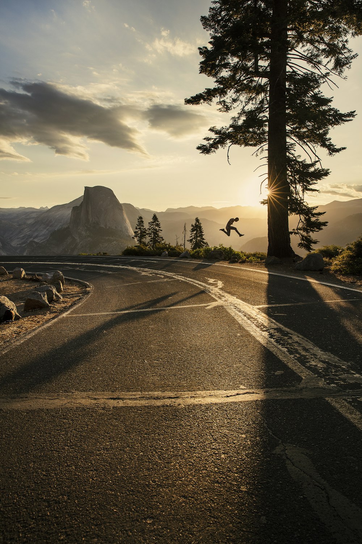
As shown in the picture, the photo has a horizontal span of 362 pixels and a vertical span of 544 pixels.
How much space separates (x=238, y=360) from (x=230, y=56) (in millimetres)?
14781

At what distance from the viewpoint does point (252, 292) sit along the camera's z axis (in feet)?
23.1

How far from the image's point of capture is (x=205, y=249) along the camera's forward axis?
64.7 feet

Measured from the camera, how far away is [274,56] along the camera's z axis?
12711mm

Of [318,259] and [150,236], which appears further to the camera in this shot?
[150,236]

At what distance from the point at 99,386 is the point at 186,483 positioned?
140cm

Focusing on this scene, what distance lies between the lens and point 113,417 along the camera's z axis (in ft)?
7.30

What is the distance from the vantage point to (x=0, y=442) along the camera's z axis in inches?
79.4

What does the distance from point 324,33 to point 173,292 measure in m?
14.1

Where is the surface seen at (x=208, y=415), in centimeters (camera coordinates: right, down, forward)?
(21, 108, 220)

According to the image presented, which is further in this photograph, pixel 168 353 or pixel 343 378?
pixel 168 353

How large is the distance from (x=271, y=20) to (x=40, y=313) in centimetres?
1440

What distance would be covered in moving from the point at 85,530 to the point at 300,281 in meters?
7.82

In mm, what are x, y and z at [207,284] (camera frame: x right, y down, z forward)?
(773, 373, 8453)

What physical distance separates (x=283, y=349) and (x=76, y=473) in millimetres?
2526

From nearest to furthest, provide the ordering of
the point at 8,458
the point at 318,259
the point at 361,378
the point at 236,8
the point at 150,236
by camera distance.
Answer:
the point at 8,458 → the point at 361,378 → the point at 318,259 → the point at 236,8 → the point at 150,236

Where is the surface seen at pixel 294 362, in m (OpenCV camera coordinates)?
(1.18, 0.95, 3.04)

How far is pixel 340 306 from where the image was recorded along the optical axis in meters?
5.29

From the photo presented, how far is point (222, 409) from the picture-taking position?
2266 millimetres

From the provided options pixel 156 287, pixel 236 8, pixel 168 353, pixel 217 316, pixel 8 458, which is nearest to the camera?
pixel 8 458

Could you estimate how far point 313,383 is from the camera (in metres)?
2.58

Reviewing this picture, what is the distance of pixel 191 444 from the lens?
1896mm

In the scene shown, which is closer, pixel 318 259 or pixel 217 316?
pixel 217 316
